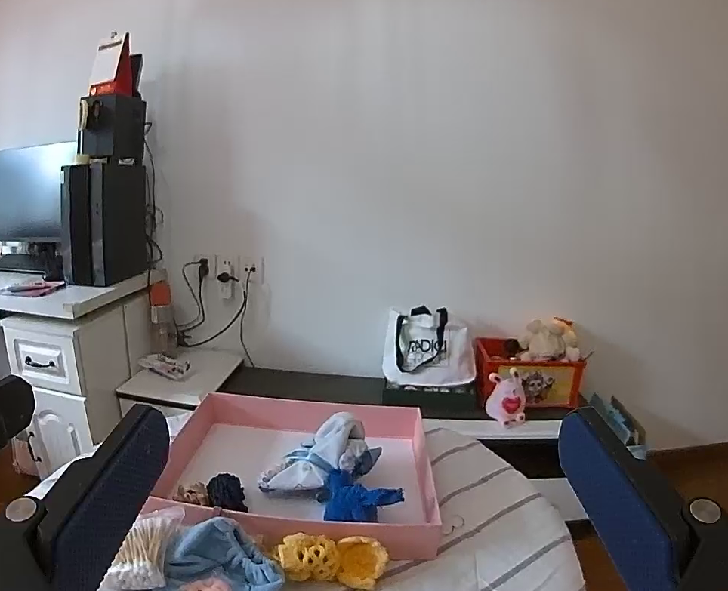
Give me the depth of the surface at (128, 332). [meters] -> 1.365 meters, roughly.
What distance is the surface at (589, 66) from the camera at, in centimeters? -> 137.8 centimeters.
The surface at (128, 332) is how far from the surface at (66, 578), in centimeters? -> 149.0 centimeters
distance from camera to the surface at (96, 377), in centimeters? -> The camera is 119.4 centimeters from the surface at (96, 377).
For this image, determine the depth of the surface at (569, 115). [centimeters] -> 142.1 centimeters.
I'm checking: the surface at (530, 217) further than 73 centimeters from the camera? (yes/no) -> Yes.
